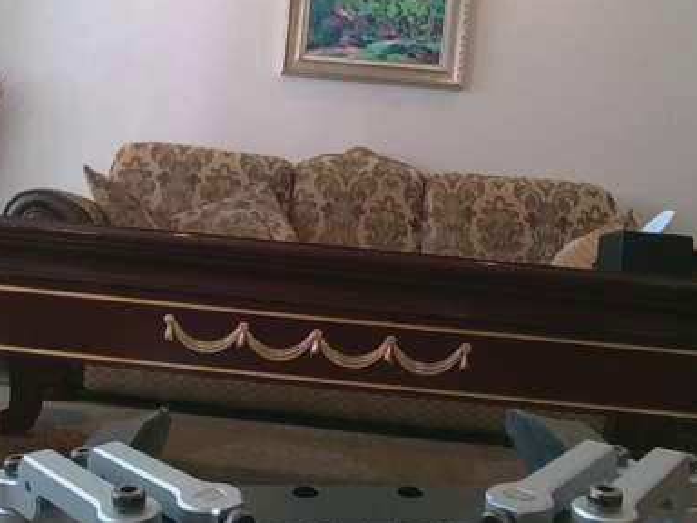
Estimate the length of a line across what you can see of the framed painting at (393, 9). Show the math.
Real span ≈ 79.4 cm
Opposite edges: (291, 1), (468, 16)
Span in the image = √((468 − 291)² + (16 − 1)²) = 178 px
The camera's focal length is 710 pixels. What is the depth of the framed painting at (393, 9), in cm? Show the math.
Depth = focal length × real span / span in the image = 710 × 79.4 / 178 = 316.7 cm
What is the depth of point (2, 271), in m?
1.08
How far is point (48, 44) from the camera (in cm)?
325.8
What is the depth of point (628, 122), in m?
3.10
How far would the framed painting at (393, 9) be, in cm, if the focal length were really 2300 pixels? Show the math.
Depth = focal length × real span / span in the image = 2300 × 79.4 / 178 = 1026.0 cm
